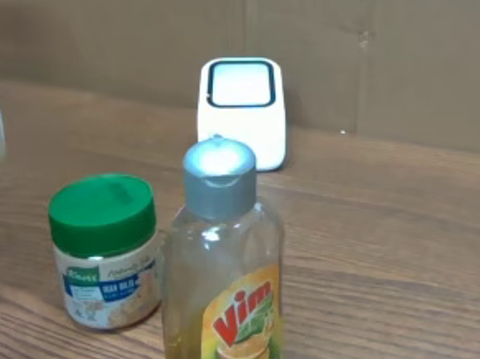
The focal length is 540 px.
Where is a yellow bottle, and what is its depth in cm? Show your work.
Pixel: (221, 270)
Edge pixels: (164, 291), (281, 291)
Size in pixels = 281 - 164 = 117 px
Physical size ≈ 5.4 cm
Depth = focal length * physical size / size in pixels = 540 * 5.4 / 117 = 24.9 cm
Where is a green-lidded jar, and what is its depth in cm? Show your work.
Pixel: (101, 208)
Edge pixels: (96, 177), (118, 327)
Size in pixels = sqrt((118 - 96)^2 + (327 - 177)^2) = 152 px
Physical size ≈ 9.9 cm
Depth = focal length * physical size / size in pixels = 540 * 9.9 / 152 = 35.2 cm
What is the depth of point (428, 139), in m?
0.622
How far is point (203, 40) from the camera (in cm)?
69.5
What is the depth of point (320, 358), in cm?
33.3
